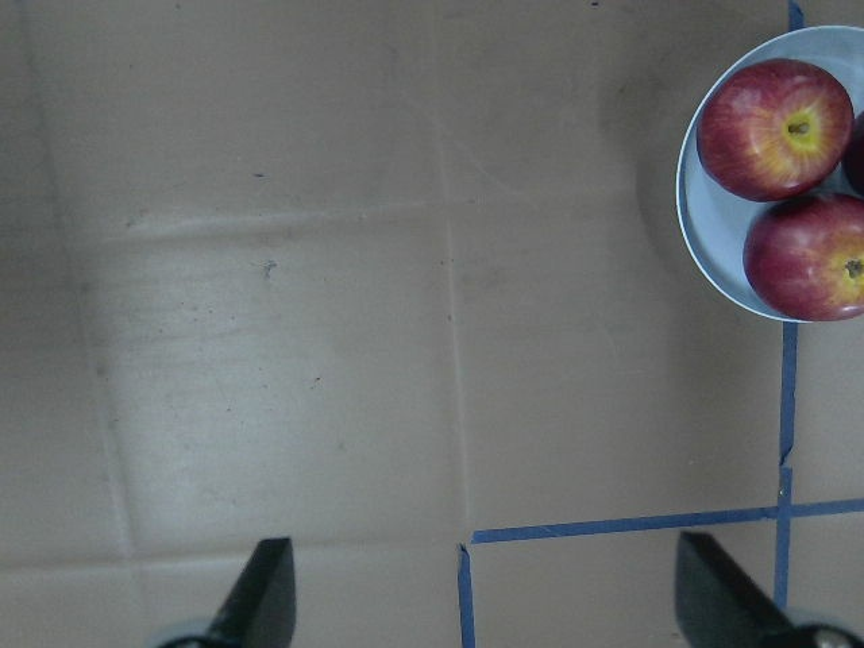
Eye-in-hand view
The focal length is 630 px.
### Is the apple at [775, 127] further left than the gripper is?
no

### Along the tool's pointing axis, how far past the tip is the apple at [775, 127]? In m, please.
0.194 m

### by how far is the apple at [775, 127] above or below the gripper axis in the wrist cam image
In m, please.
0.146 m up

